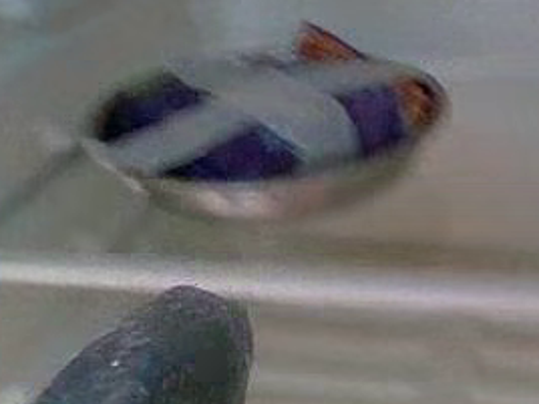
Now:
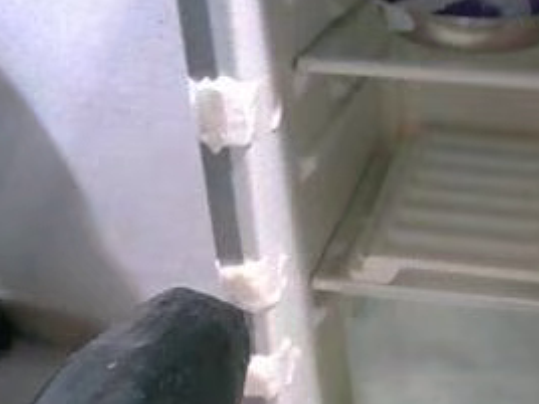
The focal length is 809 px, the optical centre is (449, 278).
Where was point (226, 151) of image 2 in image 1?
out of view
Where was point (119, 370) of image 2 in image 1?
on the gripper
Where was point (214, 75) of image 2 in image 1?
out of view
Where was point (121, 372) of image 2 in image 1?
on the gripper
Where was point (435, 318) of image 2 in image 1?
out of view
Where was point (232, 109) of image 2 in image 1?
out of view
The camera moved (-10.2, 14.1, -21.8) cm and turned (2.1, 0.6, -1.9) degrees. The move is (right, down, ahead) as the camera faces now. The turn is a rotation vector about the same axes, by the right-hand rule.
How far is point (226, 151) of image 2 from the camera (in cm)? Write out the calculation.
Same point in image 1: out of view, so can't triangulate
Estimated depth ≈ 47.5 cm
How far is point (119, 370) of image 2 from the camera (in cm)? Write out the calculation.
Same point in image 1: it moves with the camera, so can't triangulate
Estimated depth ≈ 7.2 cm
